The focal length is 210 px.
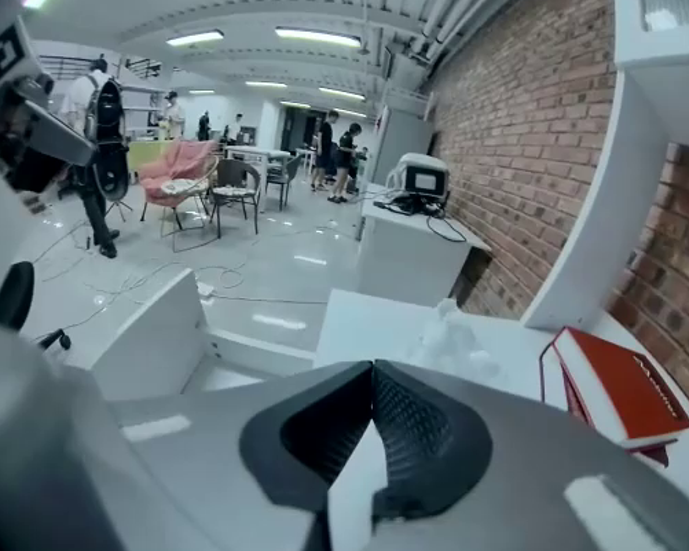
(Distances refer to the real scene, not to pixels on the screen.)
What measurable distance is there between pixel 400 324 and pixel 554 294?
29.6 centimetres

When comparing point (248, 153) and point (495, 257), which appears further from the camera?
point (248, 153)

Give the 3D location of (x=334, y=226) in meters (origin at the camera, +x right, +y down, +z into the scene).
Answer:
(-0.133, -0.645, 2.670)

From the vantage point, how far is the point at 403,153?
5.997ft

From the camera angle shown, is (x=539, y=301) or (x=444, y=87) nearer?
(x=539, y=301)

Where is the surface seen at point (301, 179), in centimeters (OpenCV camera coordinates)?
(-98.7, -211.6, 433.5)

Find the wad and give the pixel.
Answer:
[451,334]

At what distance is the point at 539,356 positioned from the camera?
0.236m

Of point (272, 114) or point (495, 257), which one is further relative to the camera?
point (272, 114)

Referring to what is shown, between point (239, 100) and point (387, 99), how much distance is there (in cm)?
355.9

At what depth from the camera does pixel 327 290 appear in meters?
1.522

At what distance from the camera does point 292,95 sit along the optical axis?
337.1 cm

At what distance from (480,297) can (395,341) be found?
813mm

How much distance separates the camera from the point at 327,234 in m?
2.394

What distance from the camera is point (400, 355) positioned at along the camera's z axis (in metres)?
0.229

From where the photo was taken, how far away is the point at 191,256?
151.3cm

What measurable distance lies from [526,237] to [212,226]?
2534 millimetres

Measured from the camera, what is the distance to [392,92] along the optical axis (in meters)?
1.914
